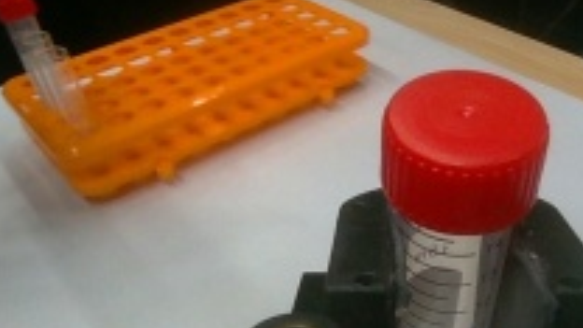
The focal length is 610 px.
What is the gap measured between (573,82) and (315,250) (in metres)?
0.30

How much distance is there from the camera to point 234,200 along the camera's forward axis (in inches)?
15.75

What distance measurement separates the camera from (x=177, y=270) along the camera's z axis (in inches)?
13.95

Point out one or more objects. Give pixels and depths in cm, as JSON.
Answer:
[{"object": "small red-capped tube", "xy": [35, 49], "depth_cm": 38.7}]

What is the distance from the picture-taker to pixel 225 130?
1.424 feet

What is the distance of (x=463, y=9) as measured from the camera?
171.2cm

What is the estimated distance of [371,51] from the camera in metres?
0.55

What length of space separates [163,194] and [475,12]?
1.48 m

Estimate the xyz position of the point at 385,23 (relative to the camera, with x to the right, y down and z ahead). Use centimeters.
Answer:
(9.2, -13.5, 59.4)

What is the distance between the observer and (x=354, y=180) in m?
0.40

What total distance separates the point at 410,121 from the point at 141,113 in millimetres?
356

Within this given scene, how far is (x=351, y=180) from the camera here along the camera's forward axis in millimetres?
401

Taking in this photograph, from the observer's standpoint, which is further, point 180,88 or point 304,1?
point 304,1

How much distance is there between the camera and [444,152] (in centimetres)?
6.5

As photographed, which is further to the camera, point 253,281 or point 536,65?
point 536,65

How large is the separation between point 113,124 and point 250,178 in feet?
0.30

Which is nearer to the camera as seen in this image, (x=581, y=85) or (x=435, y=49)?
(x=581, y=85)

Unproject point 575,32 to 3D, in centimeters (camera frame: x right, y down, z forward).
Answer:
(76.3, -35.7, 156.9)
